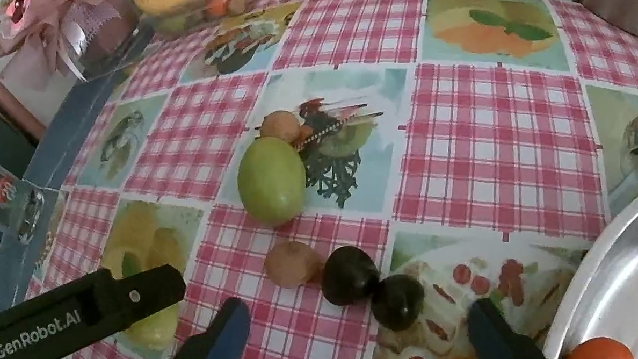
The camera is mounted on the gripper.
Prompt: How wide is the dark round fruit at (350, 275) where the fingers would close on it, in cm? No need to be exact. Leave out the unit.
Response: 3

